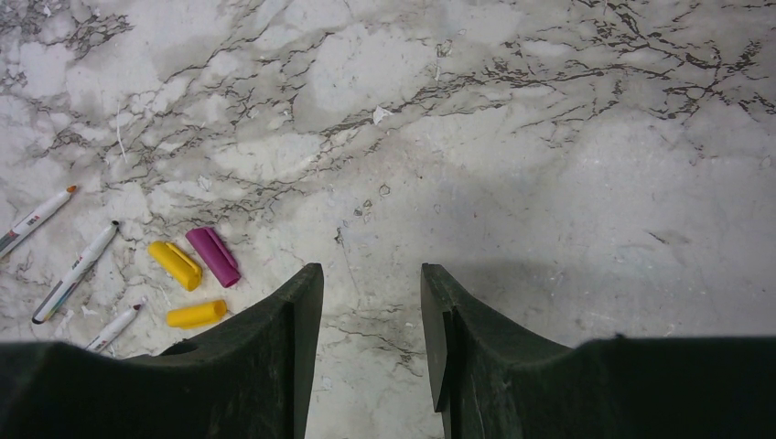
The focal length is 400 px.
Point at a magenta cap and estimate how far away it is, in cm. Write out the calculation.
Pixel: (203, 238)
Edges: (196, 229), (235, 281)
Size in the image = √((235 − 196)² + (281 − 229)²) = 65 px
Real size ≈ 4.0 cm
Distance from the camera = focal length × real size ÷ size in the image = 400 × 4.0 ÷ 65 = 24.6 cm
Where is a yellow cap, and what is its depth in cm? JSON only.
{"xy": [181, 267], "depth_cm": 24.6}
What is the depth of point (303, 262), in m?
0.22
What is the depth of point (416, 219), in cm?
19.4
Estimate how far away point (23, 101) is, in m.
0.31
